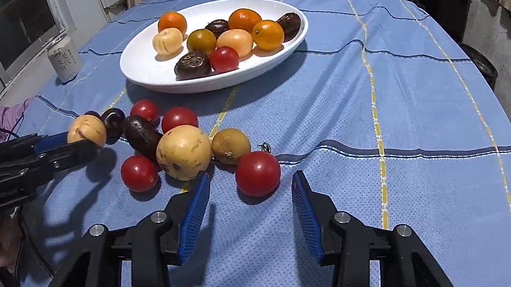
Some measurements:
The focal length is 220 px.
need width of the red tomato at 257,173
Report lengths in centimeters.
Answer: 2.9
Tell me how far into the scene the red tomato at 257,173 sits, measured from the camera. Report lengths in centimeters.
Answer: 13.3
